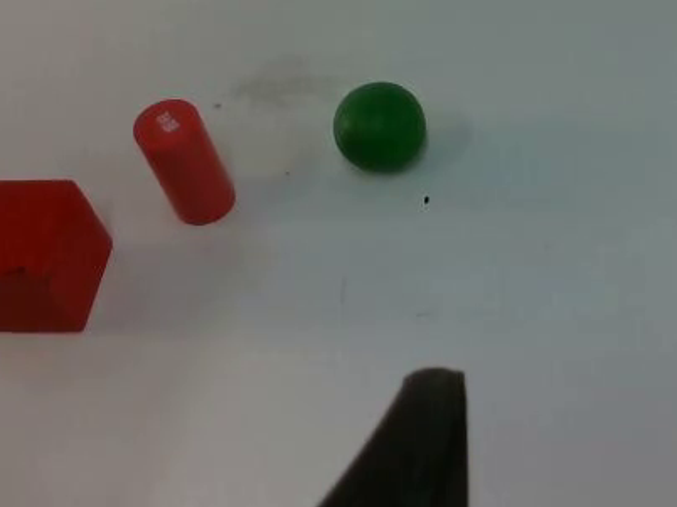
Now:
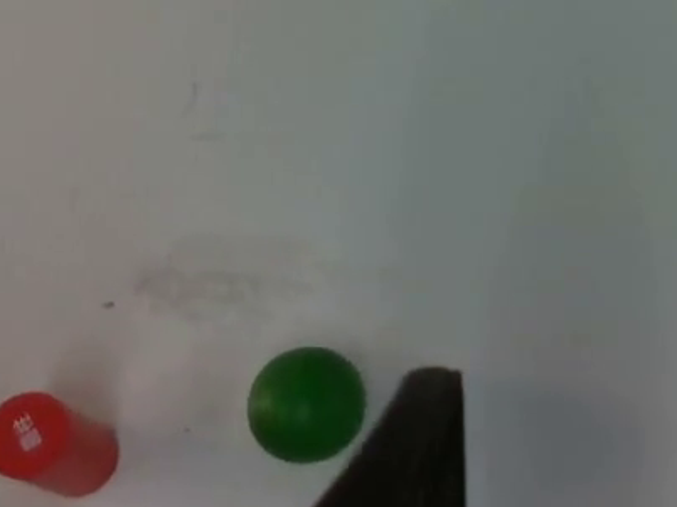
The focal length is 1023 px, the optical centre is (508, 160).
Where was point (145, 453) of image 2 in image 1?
[256, 191]
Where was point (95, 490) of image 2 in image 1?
[218, 216]
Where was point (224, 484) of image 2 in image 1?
[321, 202]
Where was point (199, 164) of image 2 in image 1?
[276, 16]
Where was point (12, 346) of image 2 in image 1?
hidden
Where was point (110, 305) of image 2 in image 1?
[217, 107]
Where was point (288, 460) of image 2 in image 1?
[369, 169]
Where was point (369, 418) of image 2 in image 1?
[431, 151]
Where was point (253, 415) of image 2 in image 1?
[338, 133]
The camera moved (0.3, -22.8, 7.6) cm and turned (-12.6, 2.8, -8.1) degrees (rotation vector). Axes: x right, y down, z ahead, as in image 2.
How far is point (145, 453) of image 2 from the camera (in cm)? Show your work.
In image 1: (256, 191)
Lens distortion: small
Corrected for the turn = (256, 191) rotated by (12.6, -2.8, 8.1) degrees = (210, -78)
Disparity in y = -78 - 453 = -531 px
Pixels from centre = -78 - 160 = -238 px
Depth = (focal length * move down - pixels from centre * move ahead) / disparity = (1023 * (-22.8) - (-238) * 7.6) / (-531) = (-23324.4 - (-1808.8)) / (-531) = -21515.6 / (-531) = 40.5 cm
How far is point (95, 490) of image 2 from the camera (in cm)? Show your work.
In image 1: (218, 216)
Lens distortion: small
Corrected for the turn = (218, 216) rotated by (12.6, -2.8, 8.1) degrees = (169, -58)
Disparity in y = -58 - 490 = -548 px
Pixels from centre = -58 - 160 = -218 px
Depth = (focal length * move down - pixels from centre * move ahead) / disparity = (1023 * (-22.8) - (-218) * 7.6) / (-548) = (-23324.4 - (-1656.8)) / (-548) = -21667.6 / (-548) = 39.5 cm
